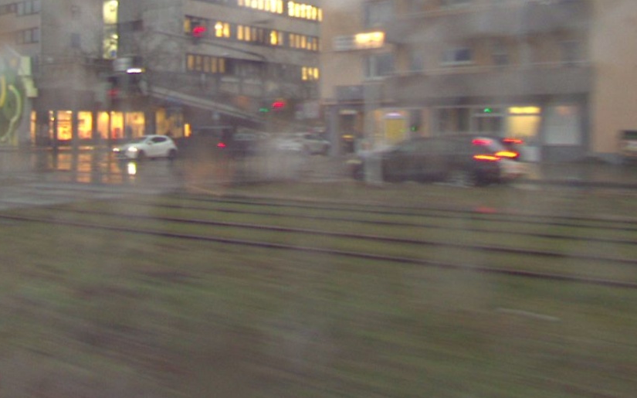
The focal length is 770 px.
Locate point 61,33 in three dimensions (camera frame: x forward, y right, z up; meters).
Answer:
(71.62, -25.12, 15.52)

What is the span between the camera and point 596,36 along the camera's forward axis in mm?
34343

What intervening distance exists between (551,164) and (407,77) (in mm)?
8106

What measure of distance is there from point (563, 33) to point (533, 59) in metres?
1.60

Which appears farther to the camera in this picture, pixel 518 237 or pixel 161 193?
pixel 161 193

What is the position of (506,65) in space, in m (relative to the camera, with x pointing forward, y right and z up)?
(37.78, 8.64, 6.17)

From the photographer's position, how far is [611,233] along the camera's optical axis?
11.9 meters

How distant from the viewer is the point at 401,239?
11.0 metres

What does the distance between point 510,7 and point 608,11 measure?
4665 millimetres

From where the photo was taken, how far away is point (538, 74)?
3545 cm

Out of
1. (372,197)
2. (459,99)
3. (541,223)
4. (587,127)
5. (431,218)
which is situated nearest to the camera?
(541,223)

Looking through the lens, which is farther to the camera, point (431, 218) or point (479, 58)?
point (479, 58)

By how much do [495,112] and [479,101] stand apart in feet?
3.10

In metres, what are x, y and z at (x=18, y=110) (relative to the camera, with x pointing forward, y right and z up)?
(52.53, -21.43, 5.97)

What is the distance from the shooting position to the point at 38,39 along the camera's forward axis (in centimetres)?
7340

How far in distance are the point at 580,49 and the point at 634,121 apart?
4.18 metres

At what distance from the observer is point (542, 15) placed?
115ft

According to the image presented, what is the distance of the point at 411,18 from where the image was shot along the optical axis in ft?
131

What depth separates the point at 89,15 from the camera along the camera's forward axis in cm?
7463

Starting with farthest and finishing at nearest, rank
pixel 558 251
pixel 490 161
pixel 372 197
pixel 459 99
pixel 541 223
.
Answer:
pixel 459 99 → pixel 490 161 → pixel 372 197 → pixel 541 223 → pixel 558 251

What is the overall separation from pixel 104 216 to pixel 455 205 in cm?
664

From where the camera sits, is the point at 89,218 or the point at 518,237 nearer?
the point at 518,237

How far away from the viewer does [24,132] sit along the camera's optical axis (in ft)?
172
